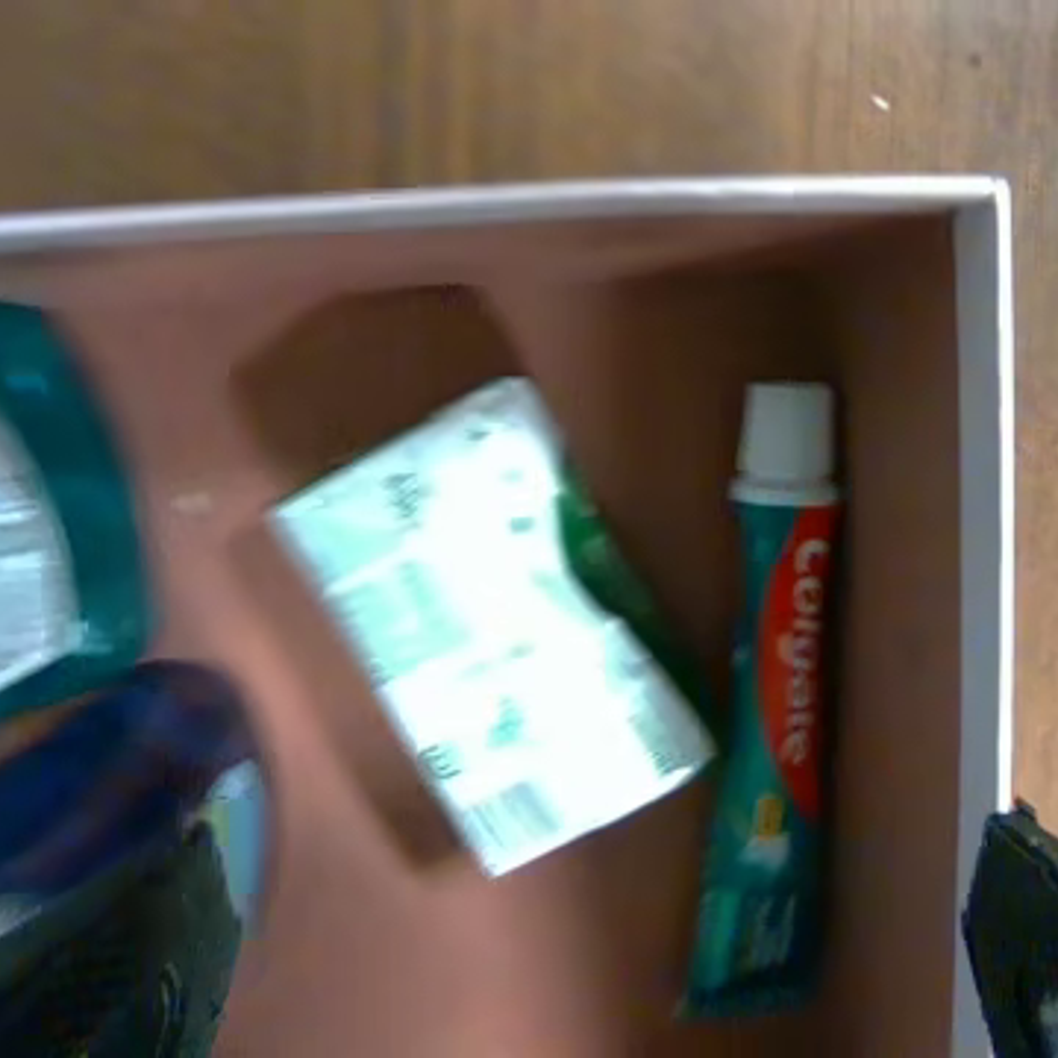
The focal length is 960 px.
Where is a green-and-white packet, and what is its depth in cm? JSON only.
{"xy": [498, 624], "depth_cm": 17.5}
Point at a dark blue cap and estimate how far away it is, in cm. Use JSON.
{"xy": [77, 780], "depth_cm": 16.3}
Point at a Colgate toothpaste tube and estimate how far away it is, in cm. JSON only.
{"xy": [768, 733], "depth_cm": 19.3}
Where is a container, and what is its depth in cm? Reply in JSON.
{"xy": [980, 504], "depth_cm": 12.3}
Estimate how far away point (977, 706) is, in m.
0.126
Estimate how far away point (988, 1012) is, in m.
0.091
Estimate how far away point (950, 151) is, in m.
0.196
